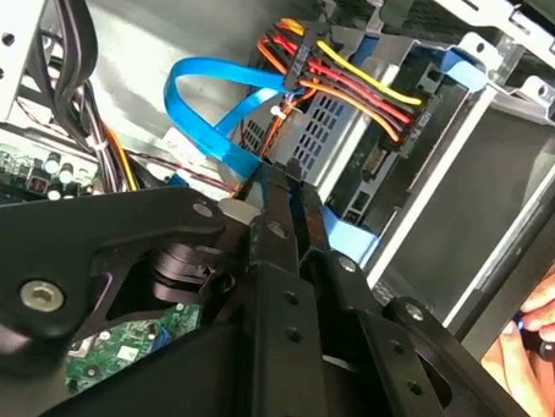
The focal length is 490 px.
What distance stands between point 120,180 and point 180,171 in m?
0.035

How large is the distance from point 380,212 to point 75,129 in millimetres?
149

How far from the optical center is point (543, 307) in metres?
0.441

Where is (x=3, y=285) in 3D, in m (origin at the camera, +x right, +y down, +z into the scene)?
(-0.040, 0.011, 0.067)

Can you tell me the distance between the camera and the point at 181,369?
0.244 ft

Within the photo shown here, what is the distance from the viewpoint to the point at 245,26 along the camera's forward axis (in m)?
0.306

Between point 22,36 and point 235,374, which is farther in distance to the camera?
point 22,36

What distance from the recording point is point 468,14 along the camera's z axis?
16.4cm

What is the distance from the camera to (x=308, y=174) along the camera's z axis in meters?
0.217

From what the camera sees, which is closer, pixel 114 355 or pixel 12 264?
pixel 12 264

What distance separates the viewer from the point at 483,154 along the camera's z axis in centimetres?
26.1

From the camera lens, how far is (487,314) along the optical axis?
21.7 centimetres

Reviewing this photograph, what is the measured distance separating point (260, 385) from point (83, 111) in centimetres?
19.5

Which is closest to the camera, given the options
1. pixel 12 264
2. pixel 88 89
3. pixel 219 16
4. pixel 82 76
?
pixel 12 264

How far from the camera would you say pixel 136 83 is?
11.82 inches

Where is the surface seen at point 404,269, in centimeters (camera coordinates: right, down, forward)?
(7.4, 3.6, 28.7)

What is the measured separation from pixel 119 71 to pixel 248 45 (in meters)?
0.083
